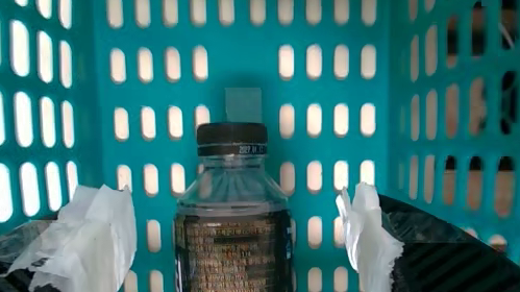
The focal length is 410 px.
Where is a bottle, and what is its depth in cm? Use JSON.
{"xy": [233, 229], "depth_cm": 20.8}
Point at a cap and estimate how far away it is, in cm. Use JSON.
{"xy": [219, 139], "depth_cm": 21.9}
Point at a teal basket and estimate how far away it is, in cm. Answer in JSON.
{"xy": [80, 70], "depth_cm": 24.6}
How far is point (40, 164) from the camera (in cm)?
20.9
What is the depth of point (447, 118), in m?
0.208
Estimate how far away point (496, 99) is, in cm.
17.0
